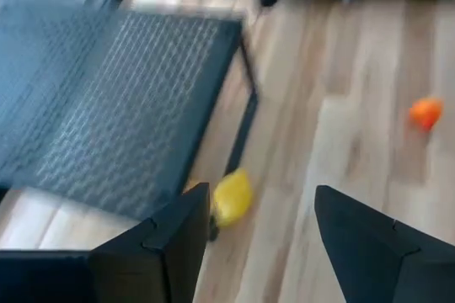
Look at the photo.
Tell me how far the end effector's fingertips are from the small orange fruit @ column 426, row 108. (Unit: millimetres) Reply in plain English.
Measured from the fingertips, the small orange fruit @ column 426, row 108 is 300 millimetres away.
